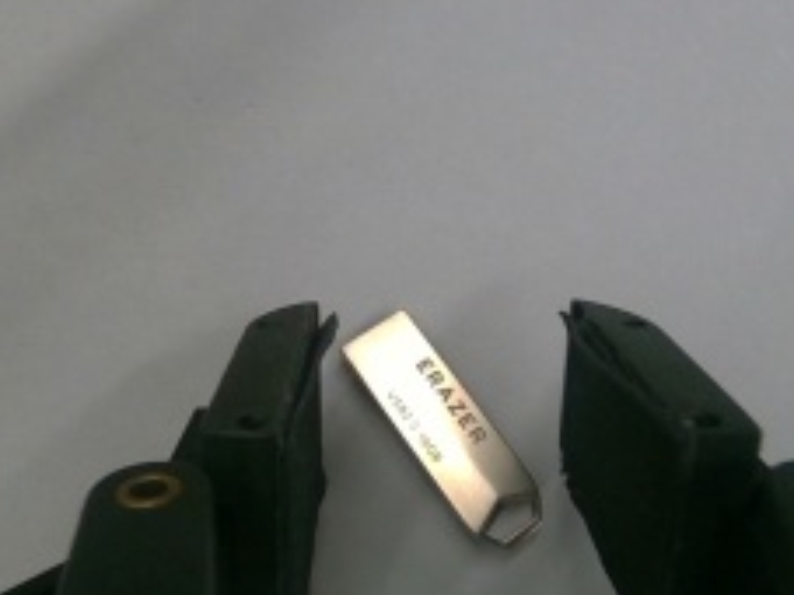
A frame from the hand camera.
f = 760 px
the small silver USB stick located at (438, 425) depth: 11 cm
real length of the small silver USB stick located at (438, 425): 4 cm
